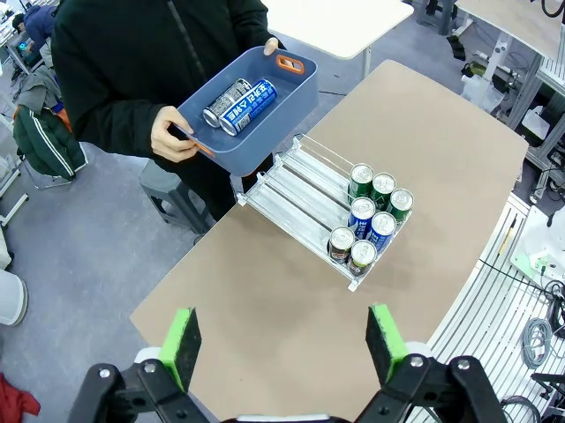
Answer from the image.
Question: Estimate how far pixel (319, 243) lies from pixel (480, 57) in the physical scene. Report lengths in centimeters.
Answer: 266.1 centimeters

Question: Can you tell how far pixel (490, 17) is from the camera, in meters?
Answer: 1.146 meters

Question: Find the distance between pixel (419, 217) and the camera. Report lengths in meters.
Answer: 0.769 meters

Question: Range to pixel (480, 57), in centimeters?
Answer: 221.5 centimeters

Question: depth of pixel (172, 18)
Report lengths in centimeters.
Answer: 56.1 centimeters

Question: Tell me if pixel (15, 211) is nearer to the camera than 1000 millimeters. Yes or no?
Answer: No

